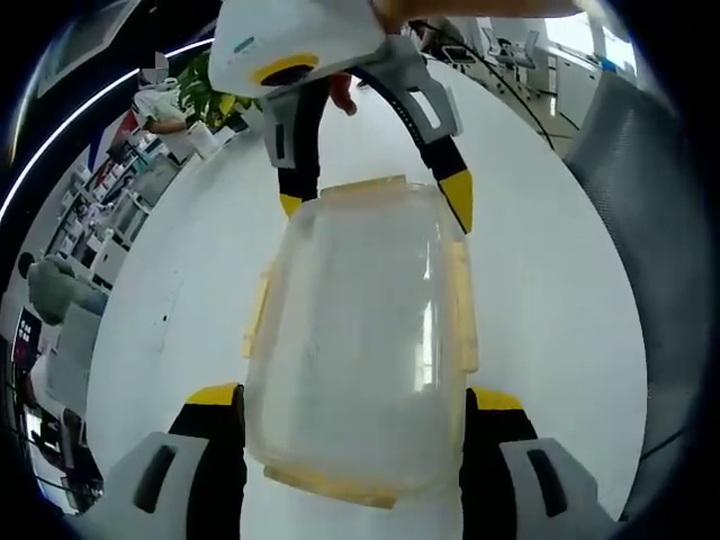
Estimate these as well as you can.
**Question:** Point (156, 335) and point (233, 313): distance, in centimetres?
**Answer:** 19.1 cm

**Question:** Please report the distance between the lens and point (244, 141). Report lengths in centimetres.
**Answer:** 56.8 cm

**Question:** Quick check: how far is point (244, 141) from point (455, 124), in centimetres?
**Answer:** 68.8 cm

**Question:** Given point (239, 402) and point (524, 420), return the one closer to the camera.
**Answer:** point (524, 420)

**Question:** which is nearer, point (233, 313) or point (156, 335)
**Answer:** point (233, 313)

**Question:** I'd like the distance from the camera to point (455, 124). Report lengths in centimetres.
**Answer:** 10.2 cm

